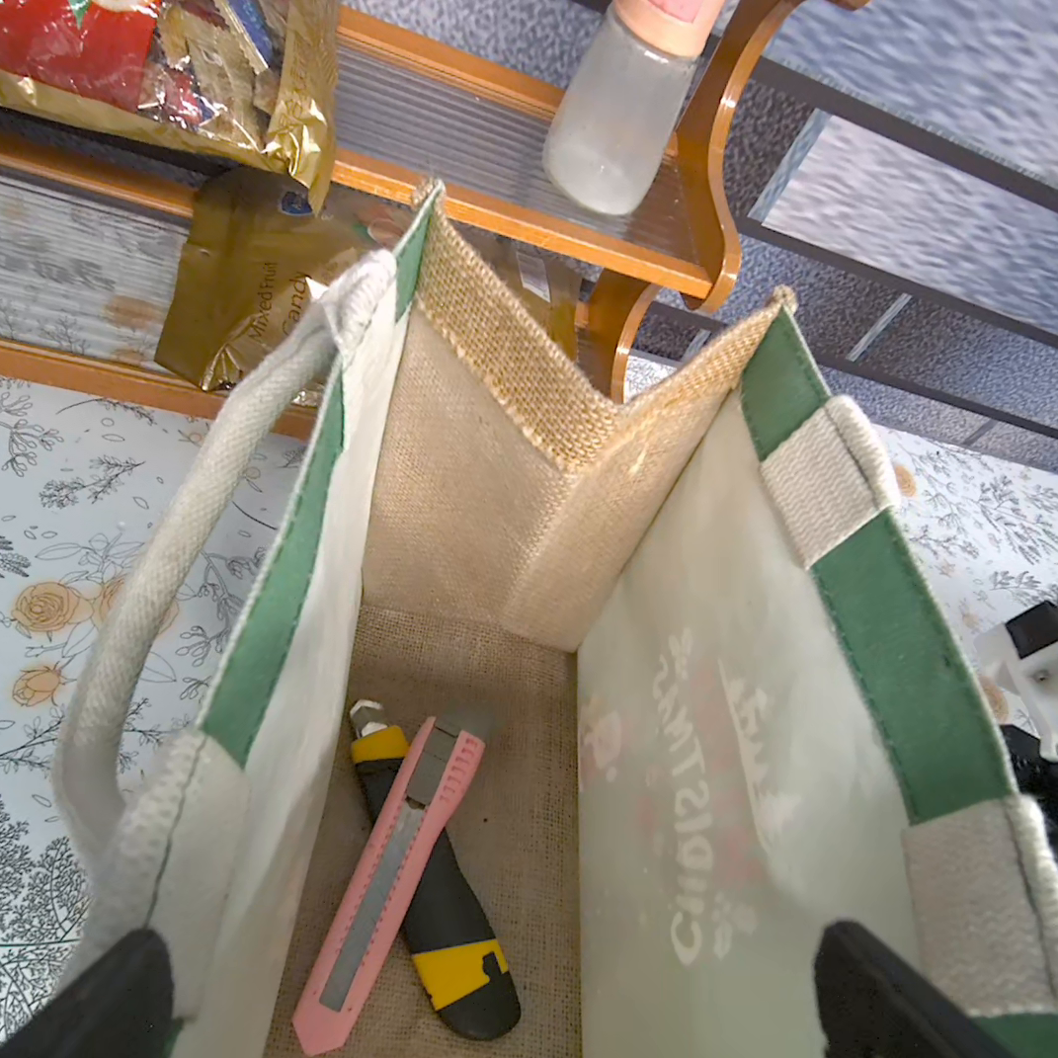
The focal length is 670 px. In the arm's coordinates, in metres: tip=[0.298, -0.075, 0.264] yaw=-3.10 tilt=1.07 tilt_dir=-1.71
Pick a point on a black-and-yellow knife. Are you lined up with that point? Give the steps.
Black-and-yellow knife: pixel (458, 957)
Where the gripper would land if lowered straight down: (315, 1003)
Gap right in the picture ~ 0.061 m
Gap up in the picture ~ 0.016 m
Picture right, in the arm's axes = (cos(yaw), sin(yaw)) = (cos(-3.10), sin(-3.10)) = (-0.999, -0.042)
Picture up, in the arm's axes = (-sin(yaw), cos(yaw)) = (0.042, -0.999)
Move = gap right * picture right + gap up * picture up = 0.061 * (-0.999, -0.042) + 0.016 * (0.042, -0.999) = (-0.060, -0.019) m
Target = tip + move = (0.298, -0.075) + (-0.060, -0.019) = (0.238, -0.094) m
Distance to move = sqrt((-0.060)**2 + (-0.019)**2) = 0.063 m
Lined up (within 0.02 m)? 0.063 >= 0.02, so no
